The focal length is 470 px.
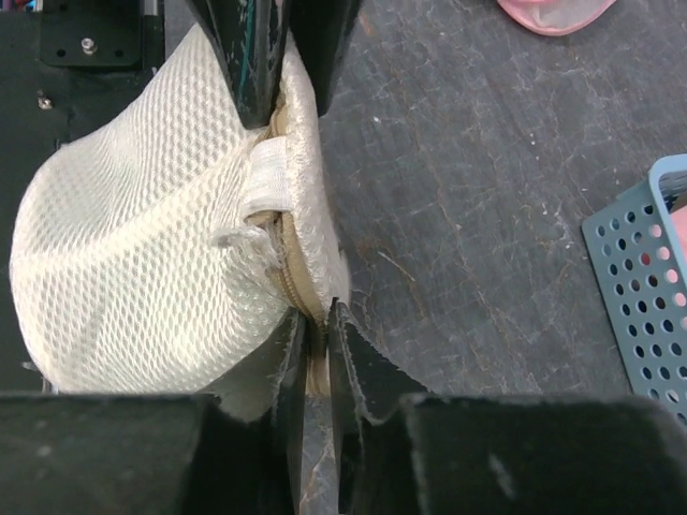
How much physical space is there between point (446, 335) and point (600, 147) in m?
0.216

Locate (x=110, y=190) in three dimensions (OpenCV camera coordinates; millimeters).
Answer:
(-97, -28, 189)

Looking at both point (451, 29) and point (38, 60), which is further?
point (451, 29)

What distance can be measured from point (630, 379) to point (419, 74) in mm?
283

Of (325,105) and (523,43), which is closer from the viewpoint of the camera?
(325,105)

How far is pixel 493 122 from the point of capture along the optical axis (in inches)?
15.20

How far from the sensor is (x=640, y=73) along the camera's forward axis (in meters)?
0.427

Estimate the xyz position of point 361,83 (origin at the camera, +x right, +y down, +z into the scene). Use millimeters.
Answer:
(14, -140, 374)

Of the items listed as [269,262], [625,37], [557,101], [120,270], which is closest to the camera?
[269,262]

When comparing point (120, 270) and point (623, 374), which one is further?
point (623, 374)

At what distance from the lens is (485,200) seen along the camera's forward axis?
0.366 meters

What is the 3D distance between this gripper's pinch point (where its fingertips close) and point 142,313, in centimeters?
7.5

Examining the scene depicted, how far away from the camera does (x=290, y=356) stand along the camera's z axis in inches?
3.90

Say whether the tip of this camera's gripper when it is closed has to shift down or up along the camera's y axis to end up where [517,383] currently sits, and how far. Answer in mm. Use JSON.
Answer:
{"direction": "down", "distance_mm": 72}

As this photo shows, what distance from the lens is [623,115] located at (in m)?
0.411

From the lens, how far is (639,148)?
0.405 m

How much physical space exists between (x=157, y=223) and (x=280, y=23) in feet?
0.277

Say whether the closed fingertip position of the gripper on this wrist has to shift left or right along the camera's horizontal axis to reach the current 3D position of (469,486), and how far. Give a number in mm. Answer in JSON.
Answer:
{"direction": "right", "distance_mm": 17}

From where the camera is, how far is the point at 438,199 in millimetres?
359

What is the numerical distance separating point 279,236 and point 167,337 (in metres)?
0.075

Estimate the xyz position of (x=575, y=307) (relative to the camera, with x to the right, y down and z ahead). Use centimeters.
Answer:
(17.5, 3.8, 35.6)

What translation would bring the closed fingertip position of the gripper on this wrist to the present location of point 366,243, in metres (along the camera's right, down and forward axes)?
(0.025, -0.028, 0.191)

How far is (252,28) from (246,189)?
0.148 feet

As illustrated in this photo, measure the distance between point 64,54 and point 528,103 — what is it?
0.366 meters

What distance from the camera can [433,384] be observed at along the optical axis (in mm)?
322

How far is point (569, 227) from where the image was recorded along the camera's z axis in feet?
1.223

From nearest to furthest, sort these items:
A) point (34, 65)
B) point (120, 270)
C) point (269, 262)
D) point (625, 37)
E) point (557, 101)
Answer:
point (269, 262) < point (120, 270) < point (34, 65) < point (557, 101) < point (625, 37)
